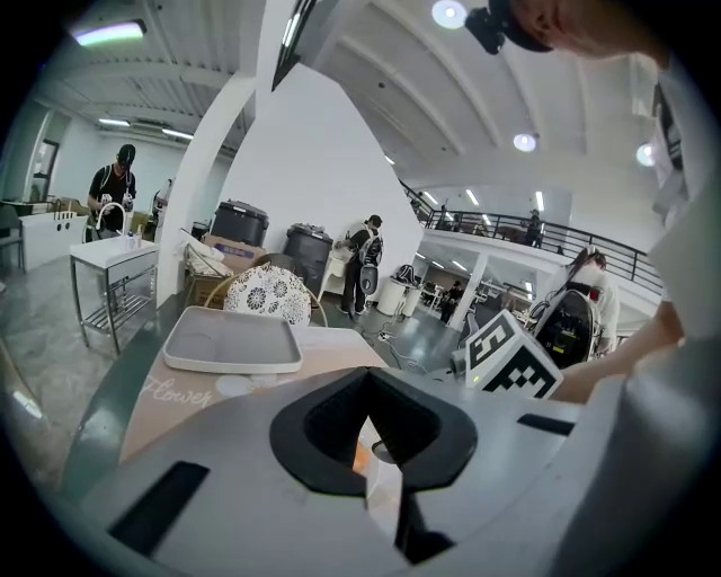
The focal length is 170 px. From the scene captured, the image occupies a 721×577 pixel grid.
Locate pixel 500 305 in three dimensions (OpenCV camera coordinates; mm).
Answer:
(2214, 322, 2285)

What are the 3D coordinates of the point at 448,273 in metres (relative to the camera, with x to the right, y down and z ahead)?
(3.672, -0.540, 6.788)

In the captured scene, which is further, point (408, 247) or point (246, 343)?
point (408, 247)

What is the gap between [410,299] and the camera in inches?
150.63

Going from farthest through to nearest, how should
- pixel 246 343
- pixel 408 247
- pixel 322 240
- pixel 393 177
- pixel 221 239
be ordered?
pixel 408 247 → pixel 393 177 → pixel 322 240 → pixel 221 239 → pixel 246 343

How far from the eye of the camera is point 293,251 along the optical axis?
1890 mm

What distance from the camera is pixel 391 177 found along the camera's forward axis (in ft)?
9.80

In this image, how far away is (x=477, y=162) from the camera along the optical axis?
4281 millimetres

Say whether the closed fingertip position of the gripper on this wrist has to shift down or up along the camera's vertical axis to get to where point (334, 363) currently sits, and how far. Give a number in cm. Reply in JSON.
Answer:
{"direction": "down", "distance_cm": 17.2}

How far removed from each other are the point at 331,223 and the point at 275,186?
1.02m

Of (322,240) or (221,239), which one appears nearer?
(221,239)

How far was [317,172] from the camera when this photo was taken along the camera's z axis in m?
2.26

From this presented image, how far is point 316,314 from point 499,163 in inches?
263.44

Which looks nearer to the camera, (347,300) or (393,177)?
(347,300)

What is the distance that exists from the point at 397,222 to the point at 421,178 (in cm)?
405.5

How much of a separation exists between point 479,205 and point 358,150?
215.41 inches

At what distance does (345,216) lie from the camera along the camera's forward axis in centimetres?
274.5

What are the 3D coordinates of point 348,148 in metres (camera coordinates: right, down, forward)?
(-0.231, -2.285, 2.363)

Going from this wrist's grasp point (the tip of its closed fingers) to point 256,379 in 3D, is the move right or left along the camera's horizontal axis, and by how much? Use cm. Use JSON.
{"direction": "left", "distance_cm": 23.4}

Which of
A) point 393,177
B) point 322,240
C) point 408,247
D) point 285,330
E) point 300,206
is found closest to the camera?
point 285,330

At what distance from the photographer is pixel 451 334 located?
3923 millimetres

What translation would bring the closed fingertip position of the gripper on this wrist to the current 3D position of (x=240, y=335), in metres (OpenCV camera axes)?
(-0.338, 0.080, 0.284)

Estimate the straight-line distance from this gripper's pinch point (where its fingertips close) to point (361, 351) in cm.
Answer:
50.3

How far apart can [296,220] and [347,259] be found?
101.6cm

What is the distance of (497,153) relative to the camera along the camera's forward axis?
12.140 feet

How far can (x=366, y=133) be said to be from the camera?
2420mm

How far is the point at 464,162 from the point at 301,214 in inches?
231.16
